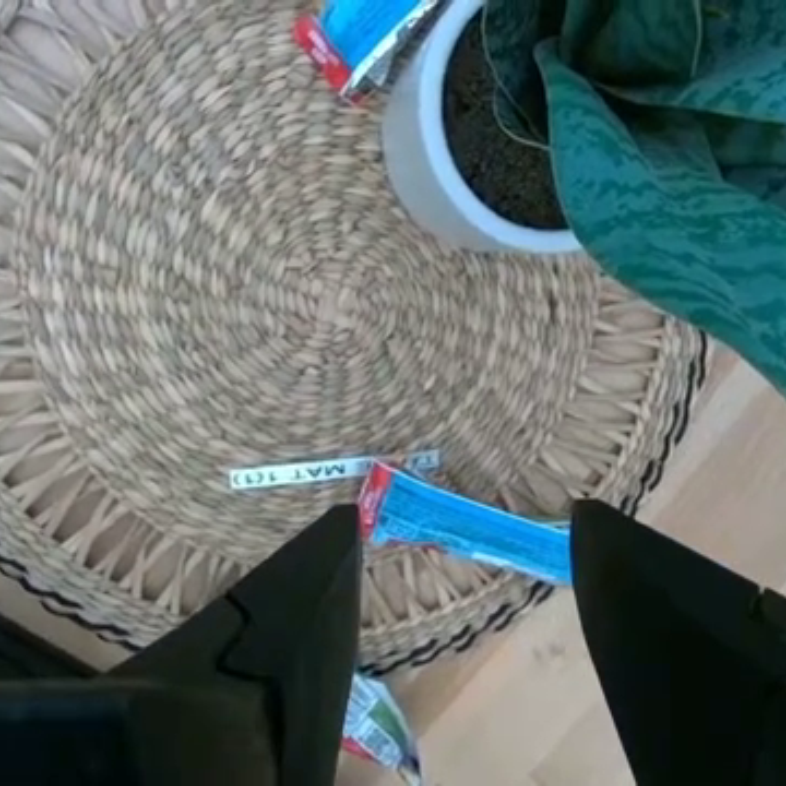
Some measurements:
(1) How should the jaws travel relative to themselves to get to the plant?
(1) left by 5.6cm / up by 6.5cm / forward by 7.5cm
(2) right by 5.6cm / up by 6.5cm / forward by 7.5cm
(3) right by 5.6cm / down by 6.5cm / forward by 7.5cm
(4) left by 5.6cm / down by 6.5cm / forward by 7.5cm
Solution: 2
